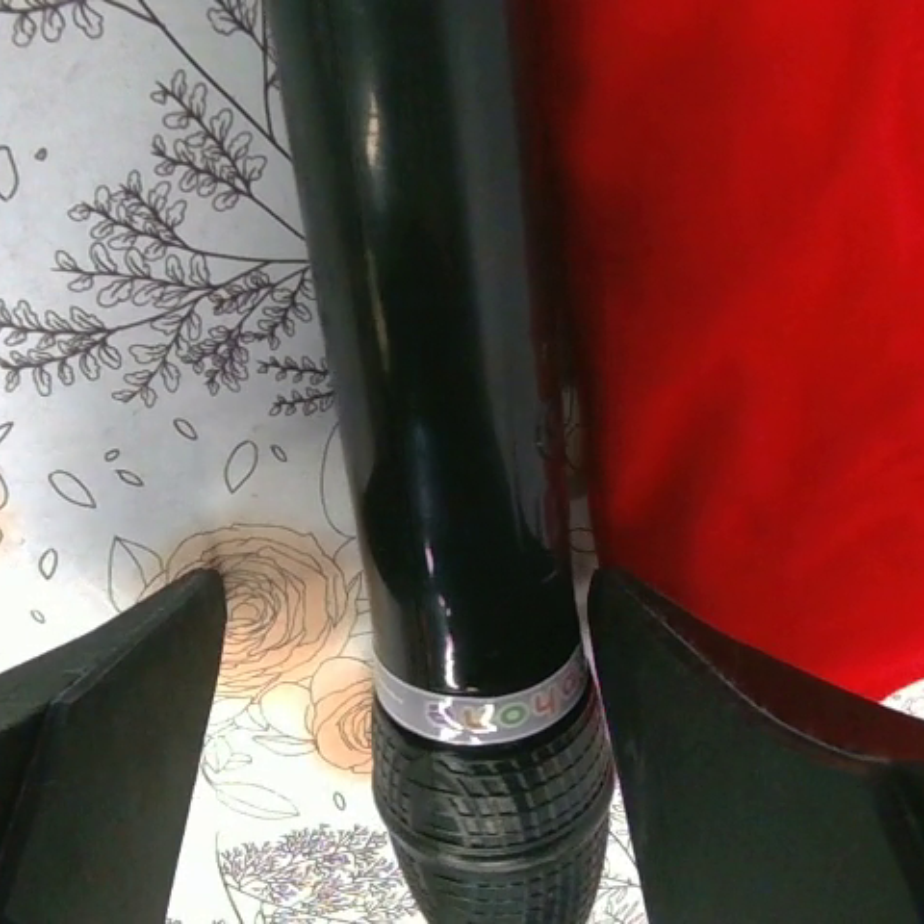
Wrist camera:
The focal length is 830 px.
| tool tip to the red cloth at (x=909, y=287) | 0.094 m |
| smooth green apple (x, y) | not visible |
